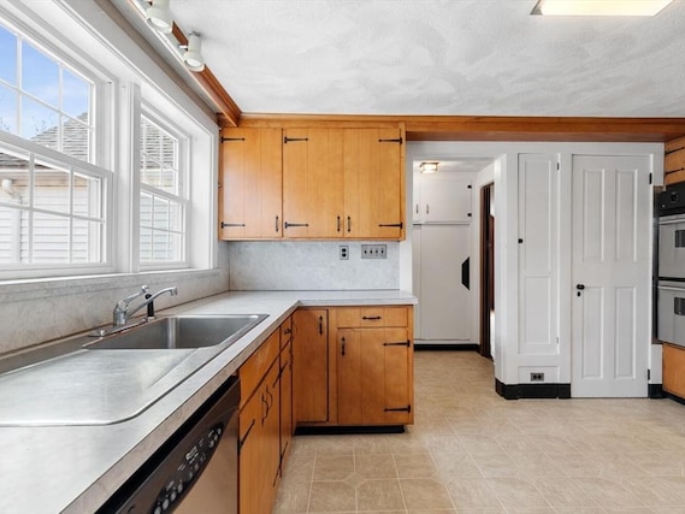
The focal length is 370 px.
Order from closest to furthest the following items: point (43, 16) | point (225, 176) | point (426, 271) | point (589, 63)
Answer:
point (43, 16)
point (589, 63)
point (225, 176)
point (426, 271)

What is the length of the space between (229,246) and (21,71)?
73.7 inches

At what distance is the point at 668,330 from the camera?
9.76 ft

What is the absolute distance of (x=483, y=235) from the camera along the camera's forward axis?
4488mm

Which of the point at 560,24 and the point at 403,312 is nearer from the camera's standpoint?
the point at 560,24

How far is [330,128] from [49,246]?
1960mm

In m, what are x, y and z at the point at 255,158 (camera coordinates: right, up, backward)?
(-0.67, 0.76, -2.90)

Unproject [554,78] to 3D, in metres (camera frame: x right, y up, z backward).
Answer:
(1.32, 1.11, -2.27)

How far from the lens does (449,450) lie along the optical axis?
7.52ft

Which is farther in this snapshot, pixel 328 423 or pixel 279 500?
pixel 328 423

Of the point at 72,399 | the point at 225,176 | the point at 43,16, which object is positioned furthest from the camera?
the point at 225,176

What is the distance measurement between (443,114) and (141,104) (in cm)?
206

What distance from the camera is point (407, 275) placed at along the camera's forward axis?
3142 millimetres

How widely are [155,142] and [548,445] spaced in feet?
10.4

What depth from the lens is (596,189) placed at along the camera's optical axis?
3.13 meters

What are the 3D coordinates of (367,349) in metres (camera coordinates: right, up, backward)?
(0.17, -0.62, -2.49)

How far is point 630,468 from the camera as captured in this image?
2.08m

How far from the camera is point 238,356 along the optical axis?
1.16m

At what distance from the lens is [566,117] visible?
9.42 feet

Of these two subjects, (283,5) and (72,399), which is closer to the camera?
(72,399)

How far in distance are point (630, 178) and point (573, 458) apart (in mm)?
2367

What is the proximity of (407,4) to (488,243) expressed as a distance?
131 inches

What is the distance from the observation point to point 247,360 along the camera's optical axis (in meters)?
1.31
